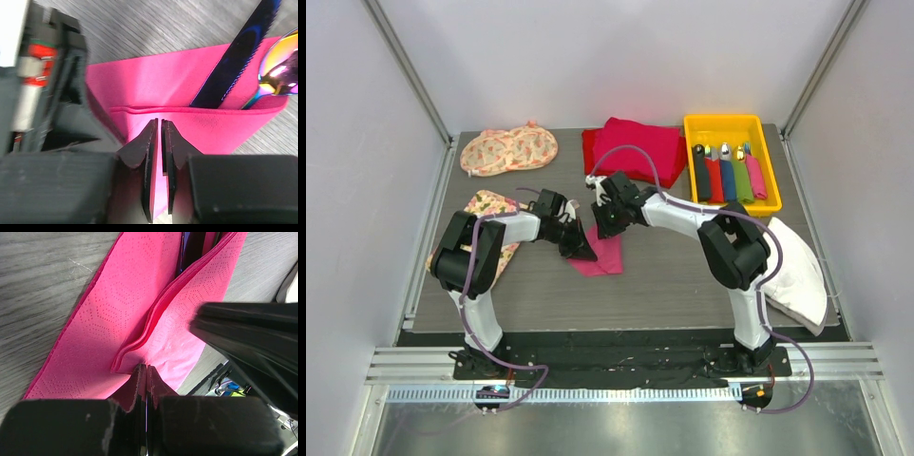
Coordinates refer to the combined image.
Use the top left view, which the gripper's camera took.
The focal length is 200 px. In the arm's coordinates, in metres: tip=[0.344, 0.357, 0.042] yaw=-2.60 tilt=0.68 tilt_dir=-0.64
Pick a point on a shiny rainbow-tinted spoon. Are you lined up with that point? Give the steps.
Shiny rainbow-tinted spoon: at (293, 56)
Going straight down, the gripper lands at: (168, 116)
Gap right in the image ≈ 0.083 m
Gap up in the image ≈ 0.052 m
Image right, in the arm's axes = (cos(yaw), sin(yaw)) = (cos(-2.60), sin(-2.60)) = (-0.857, -0.516)
Image up, in the arm's axes = (-sin(yaw), cos(yaw)) = (0.516, -0.857)
Move = gap right × image right + gap up × image up = 0.083 × (-0.857, -0.516) + 0.052 × (0.516, -0.857) = (-0.044, -0.087) m
Goal = tip + move = (0.344, 0.357) + (-0.044, -0.087) = (0.300, 0.270) m
Length of the move = √((-0.044)² + (-0.087)²) = 0.097 m
Lined up (within 0.02 m)? 0.097 ≥ 0.02, so no
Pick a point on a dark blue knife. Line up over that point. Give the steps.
Dark blue knife: at (244, 56)
Going straight down, the gripper lands at: (168, 116)
Gap right in the image ≈ 0.056 m
Gap up in the image ≈ 0.051 m
Image right, in the arm's axes = (cos(yaw), sin(yaw)) = (cos(-2.60), sin(-2.60)) = (-0.857, -0.516)
Image up, in the arm's axes = (-sin(yaw), cos(yaw)) = (0.516, -0.857)
Move = gap right × image right + gap up × image up = 0.056 × (-0.857, -0.516) + 0.051 × (0.516, -0.857) = (-0.022, -0.073) m
Goal = tip + move = (0.344, 0.357) + (-0.022, -0.073) = (0.322, 0.284) m
Length of the move = √((-0.022)² + (-0.073)²) = 0.076 m
Lined up before the move (within 0.02 m)? 0.076 ≥ 0.02, so no
